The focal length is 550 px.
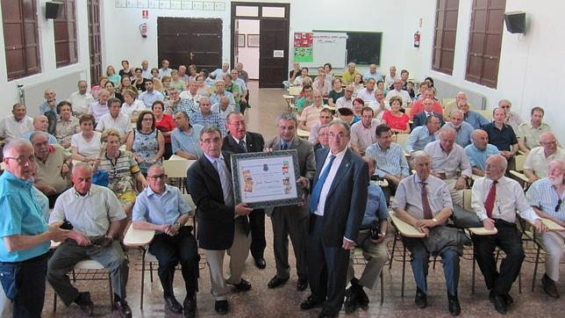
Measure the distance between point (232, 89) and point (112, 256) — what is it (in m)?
7.87

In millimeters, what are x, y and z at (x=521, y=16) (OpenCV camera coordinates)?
(3858, -2301, 8828)

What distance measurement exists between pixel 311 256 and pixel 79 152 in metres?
3.17

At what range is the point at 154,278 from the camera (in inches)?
184

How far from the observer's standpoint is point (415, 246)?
14.4 feet

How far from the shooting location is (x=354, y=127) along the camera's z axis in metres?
6.68

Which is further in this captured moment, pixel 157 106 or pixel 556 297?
pixel 157 106

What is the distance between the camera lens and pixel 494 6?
10422 millimetres

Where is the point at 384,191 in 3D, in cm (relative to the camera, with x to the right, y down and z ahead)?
(104, 32, 554)

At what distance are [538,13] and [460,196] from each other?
200 inches

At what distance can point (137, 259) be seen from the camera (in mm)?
4988

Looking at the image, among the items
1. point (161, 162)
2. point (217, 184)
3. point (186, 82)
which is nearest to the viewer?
point (217, 184)

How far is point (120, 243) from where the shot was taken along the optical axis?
429 centimetres

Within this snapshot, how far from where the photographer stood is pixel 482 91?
10547 millimetres

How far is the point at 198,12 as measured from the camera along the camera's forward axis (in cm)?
1647

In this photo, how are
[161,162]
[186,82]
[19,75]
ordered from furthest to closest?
1. [186,82]
2. [19,75]
3. [161,162]

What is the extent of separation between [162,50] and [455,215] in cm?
1358

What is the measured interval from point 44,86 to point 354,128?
19.8 ft

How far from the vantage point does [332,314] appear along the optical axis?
13.2ft

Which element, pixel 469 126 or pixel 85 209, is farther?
pixel 469 126

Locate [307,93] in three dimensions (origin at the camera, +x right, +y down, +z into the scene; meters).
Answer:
(0.45, -1.16, 9.75)

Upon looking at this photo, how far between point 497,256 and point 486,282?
0.39 metres

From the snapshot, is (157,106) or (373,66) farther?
(373,66)
